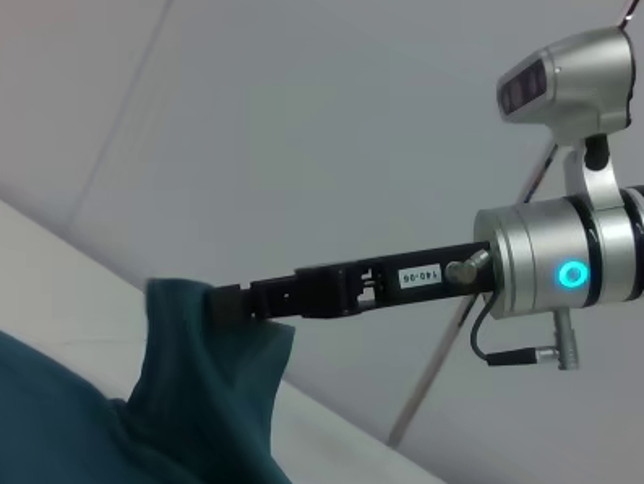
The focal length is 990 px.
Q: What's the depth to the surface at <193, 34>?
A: Roughly 92.7 cm from the viewpoint.
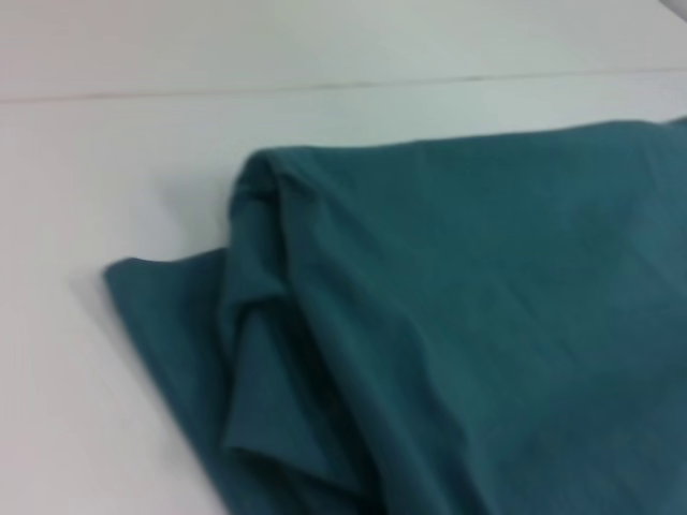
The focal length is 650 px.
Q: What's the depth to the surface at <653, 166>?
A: Roughly 46.7 cm from the viewpoint.
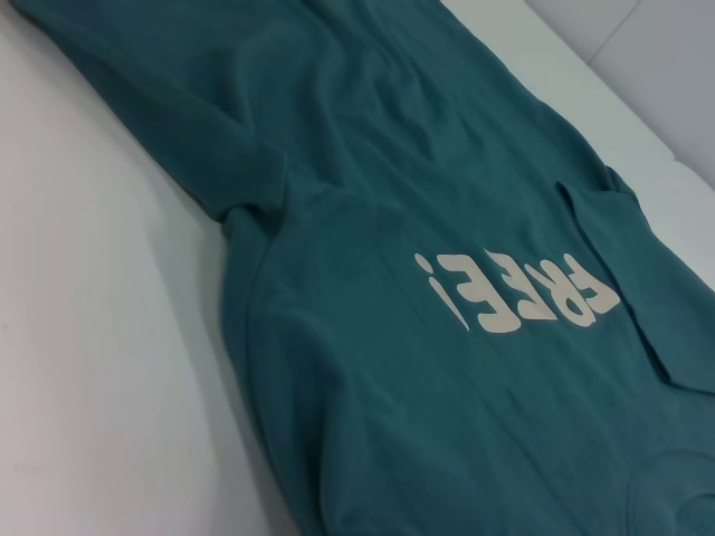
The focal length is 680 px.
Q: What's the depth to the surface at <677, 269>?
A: Roughly 50.6 cm from the viewpoint.
